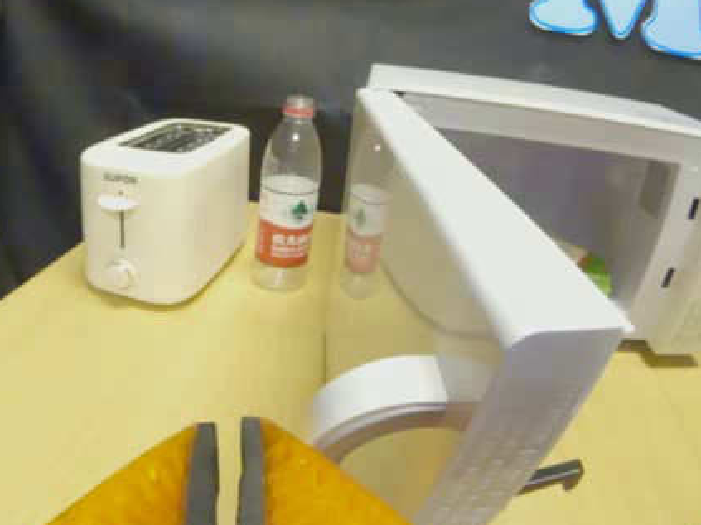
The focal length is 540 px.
Operator: The spot at [648, 58] is how far from the light wood table near [35, 411]? Reply in plain English.
Robot: Approximately 99.7 cm.
Operator: Please determine whether the red label near [285, 244] is closer to the camera than the spot at [264, 38].
Robot: yes
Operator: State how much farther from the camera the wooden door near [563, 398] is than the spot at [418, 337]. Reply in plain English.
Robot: I don't see the wooden door anywhere in the frame.
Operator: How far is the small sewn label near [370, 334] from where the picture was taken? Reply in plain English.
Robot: I don't see any small sewn label in this image.
